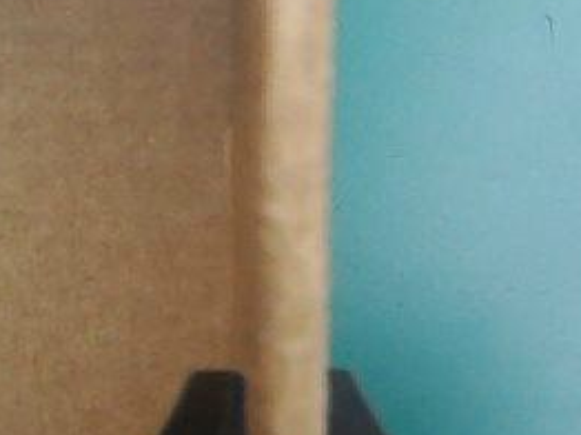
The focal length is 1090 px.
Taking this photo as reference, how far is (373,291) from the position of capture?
1.330 ft

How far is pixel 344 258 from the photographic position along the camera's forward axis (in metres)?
0.411

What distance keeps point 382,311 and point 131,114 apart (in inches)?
9.51

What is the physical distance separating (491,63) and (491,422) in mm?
134

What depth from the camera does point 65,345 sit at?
0.183 m

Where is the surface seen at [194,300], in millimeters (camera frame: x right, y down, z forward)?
(-16, 14, 180)

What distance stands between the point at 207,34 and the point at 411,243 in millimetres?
246

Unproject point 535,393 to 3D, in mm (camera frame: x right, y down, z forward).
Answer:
(84, 60, 385)

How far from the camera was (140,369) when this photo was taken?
18.3 centimetres

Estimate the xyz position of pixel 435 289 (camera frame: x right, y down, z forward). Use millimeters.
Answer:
(53, 26, 401)

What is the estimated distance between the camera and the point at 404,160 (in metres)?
0.416

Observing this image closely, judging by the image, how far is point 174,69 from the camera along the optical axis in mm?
173

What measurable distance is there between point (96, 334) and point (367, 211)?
0.241 meters

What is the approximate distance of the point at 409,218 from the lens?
410 mm

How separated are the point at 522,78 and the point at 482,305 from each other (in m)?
0.088

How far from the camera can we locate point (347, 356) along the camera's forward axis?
15.80 inches

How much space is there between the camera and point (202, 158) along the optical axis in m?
0.175

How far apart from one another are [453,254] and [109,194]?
24.3 cm
